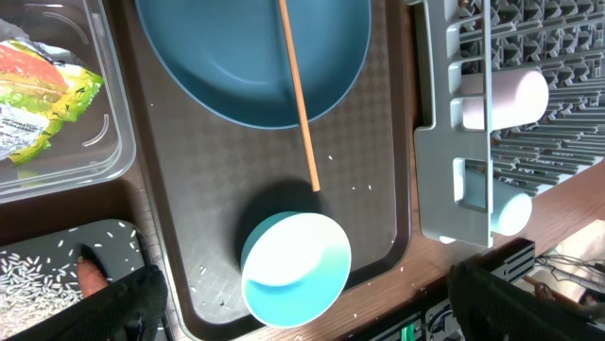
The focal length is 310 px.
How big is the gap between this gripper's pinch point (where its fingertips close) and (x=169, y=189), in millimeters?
223

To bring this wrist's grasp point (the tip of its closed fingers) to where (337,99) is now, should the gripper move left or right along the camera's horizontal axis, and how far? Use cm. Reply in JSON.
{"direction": "right", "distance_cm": 3.2}

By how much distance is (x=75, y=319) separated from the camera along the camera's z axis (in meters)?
0.061

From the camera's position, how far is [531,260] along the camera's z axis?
581mm

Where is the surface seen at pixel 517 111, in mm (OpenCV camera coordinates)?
(235, -66, 336)

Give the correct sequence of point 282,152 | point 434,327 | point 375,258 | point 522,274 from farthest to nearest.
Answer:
point 522,274, point 434,327, point 375,258, point 282,152

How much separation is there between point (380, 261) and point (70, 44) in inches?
15.83

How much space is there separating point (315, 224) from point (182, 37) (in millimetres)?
218

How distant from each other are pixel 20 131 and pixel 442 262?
52.7cm

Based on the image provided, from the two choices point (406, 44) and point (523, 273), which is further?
point (523, 273)

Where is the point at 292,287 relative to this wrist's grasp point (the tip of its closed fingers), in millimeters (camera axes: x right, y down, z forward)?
(-13, 99, 254)

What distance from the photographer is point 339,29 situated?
12.32 inches

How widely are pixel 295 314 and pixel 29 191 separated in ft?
0.848

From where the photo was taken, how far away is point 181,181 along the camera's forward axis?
283 millimetres

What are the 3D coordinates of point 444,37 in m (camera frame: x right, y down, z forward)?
(0.154, -0.147, 0.336)

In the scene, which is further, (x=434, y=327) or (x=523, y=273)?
(x=523, y=273)

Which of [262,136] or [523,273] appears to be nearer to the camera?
[262,136]

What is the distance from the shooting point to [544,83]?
335mm

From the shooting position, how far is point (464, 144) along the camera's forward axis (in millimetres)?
352

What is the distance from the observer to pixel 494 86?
338 mm

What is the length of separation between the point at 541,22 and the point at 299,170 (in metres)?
0.460

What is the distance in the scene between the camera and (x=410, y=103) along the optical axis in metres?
0.398

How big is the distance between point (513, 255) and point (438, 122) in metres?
0.344

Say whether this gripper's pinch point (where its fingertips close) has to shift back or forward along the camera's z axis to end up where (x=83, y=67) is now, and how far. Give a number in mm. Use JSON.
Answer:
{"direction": "forward", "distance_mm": 98}

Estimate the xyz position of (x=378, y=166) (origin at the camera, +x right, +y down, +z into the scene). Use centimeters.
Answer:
(9.3, -0.6, 38.8)

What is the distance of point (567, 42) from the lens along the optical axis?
0.521 metres

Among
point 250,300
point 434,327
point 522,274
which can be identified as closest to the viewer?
point 250,300
